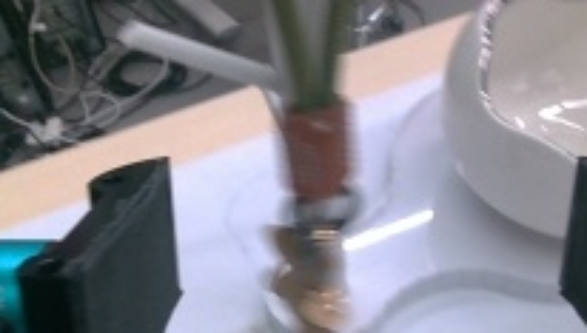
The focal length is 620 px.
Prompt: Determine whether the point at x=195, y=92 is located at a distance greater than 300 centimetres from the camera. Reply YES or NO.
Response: NO

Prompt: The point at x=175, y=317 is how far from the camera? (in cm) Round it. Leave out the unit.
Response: 30

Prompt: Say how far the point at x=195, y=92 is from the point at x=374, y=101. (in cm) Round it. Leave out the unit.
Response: 111

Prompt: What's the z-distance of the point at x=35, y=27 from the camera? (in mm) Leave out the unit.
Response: 1400

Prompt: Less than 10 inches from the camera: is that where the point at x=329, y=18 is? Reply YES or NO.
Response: YES

